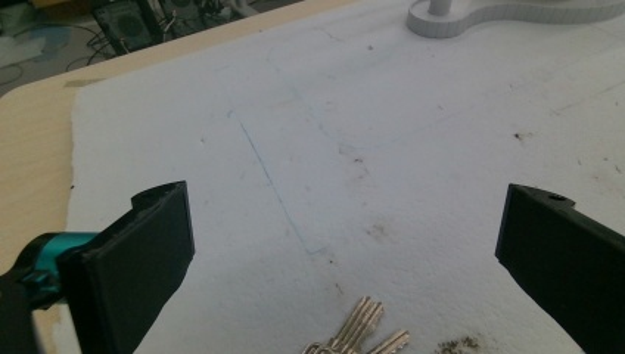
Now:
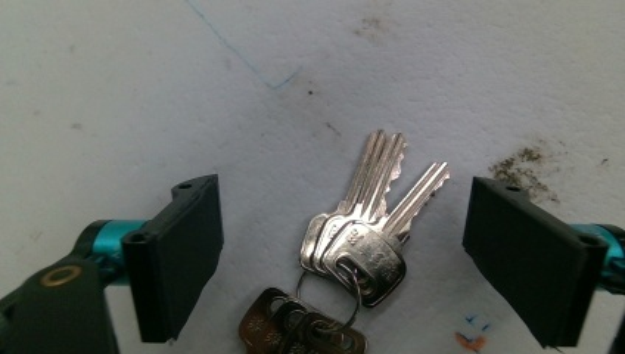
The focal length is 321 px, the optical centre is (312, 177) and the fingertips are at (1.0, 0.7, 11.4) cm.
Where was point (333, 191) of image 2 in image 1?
[329, 330]
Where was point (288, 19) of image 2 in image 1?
[329, 215]
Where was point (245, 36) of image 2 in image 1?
[302, 218]
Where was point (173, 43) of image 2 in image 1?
[260, 213]
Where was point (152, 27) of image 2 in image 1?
[252, 201]
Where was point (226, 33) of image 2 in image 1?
[292, 214]
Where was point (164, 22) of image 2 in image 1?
[259, 200]
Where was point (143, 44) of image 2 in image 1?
[244, 209]
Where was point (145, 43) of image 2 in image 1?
[245, 209]
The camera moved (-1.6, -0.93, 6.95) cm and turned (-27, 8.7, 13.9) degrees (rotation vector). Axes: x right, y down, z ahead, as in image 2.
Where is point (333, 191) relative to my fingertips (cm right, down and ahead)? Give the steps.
Same point in image 1: (329, 330)
Lens distortion: small
Corrected for the turn = (329, 330) rotated by (27, -8.7, -13.9) degrees = (296, 168)
Parallax in x = 296 - 333 = -37 px
Pixels from centre = 296 - 312 = -16 px
Depth = (focal length · move right - pixels from centre · move ahead) / parallax = (321 · (-1.6) - (-16) · 6.95) / (-37) = (-513.6 - (-111.2)) / (-37) = -402.4 / (-37) = 10.9 cm
Right of the camera = (x - centre x) · depth / focal length = (333 - 312) · 10.9 / 321 = 0.7 cm
Down from the camera = (y - centre y) · depth / focal length = (191 - 177) · 10.9 / 321 = 0.5 cm
Offset = (right, down, depth) - fingertips = (0.7, 0.5, 10.9) - (1.0, 0.7, 11.4) = (-0.3, -0.2, -0.5) cm
Would the fingertips close on that exact spot? yes
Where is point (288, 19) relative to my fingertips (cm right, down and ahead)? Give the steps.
Same point in image 1: (329, 215)
Lens distortion: small
Corrected for the turn = (329, 215) rotated by (27, -8.7, -13.9) degrees = (269, 60)
Parallax in y = 60 - 19 = 41 px
Pixels from centre = 60 - 177 = -117 px
Depth = (focal length · move down - pixels from centre · move ahead) / parallax = (321 · (-0.93) - (-117) · 6.95) / 41 = (-298.53 - (-813.15)) / 41 = 514.62 / 41 = 12.6 cm
Right of the camera = (x - centre x) · depth / focal length = (288 - 312) · 12.6 / 321 = -0.9 cm
Down from the camera = (y - centre y) · depth / focal length = (19 - 177) · 12.6 / 321 = -6.2 cm
Offset = (right, down, depth) - fingertips = (-0.9, -6.2, 12.6) - (1.0, 0.7, 11.4) = (-1.9, -6.9, 1.2) cm
Would the fingertips close on that exact spot? no
